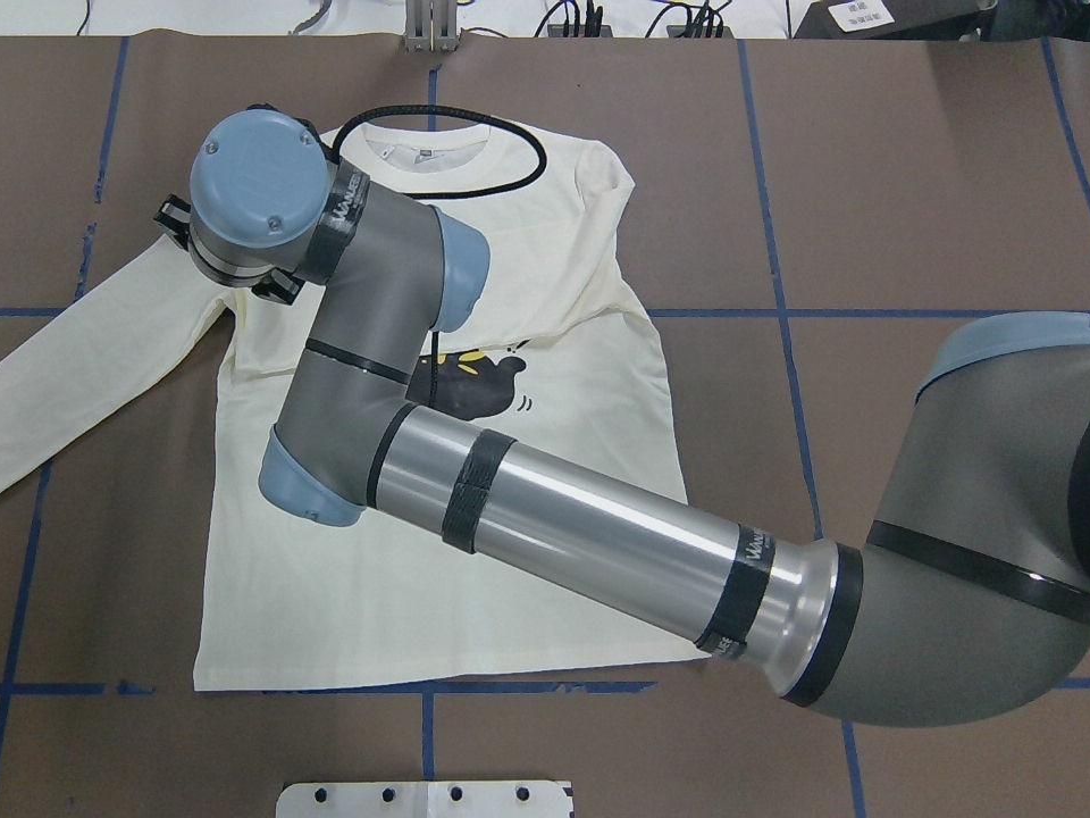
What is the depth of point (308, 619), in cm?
77.7
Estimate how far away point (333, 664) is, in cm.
76.3
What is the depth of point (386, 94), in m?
1.017
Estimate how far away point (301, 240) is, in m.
0.488
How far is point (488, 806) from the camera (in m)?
0.710
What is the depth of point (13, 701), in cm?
75.0
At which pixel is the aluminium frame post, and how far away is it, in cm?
(430, 25), 98.9 cm
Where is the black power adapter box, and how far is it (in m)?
(879, 19), 1.116 m
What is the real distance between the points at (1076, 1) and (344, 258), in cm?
129.8
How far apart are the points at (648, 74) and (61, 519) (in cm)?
88.0
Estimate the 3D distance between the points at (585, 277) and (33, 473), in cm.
62.7
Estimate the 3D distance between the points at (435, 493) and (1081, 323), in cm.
35.2
